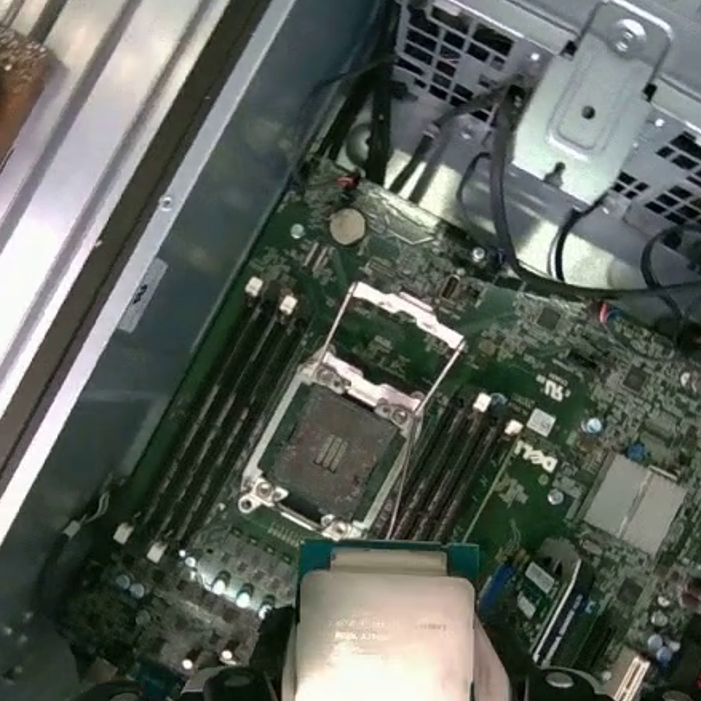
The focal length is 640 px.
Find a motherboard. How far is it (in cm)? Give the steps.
Location: (377, 388)
Edges: (177, 394), (676, 653)
Size in pixels = √((676 − 177)² + (653 − 394)²) = 562 px
Actual size ≈ 30.6 cm
Distance = focal length × actual size / size in pixels = 640 × 30.6 / 562 = 34.8 cm
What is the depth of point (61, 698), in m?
0.272
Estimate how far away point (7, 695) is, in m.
0.247
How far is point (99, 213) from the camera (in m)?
0.373
